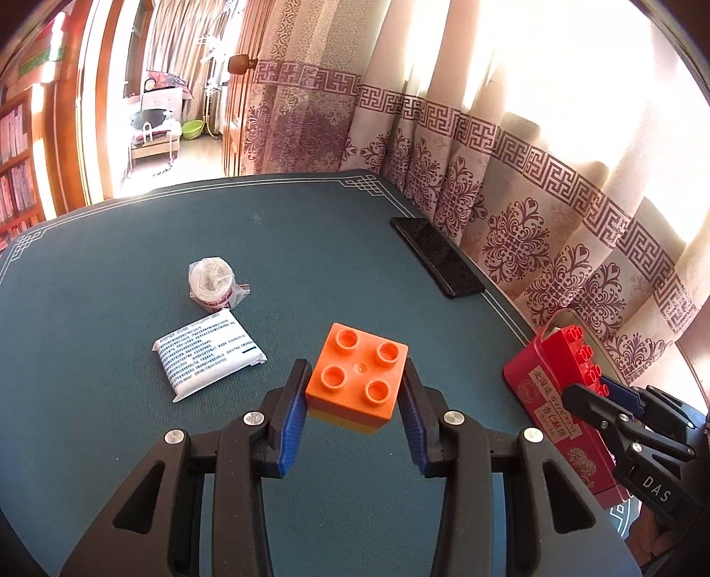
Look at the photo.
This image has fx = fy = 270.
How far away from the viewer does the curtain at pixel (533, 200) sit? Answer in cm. 29.0 cm
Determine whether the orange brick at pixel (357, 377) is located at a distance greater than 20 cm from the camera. nope
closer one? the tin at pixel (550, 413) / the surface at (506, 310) the tin at pixel (550, 413)
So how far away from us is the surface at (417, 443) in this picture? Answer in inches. 2.9 in
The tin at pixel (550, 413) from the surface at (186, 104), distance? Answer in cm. 489.5 cm
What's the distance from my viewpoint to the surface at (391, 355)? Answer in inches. 3.9 in
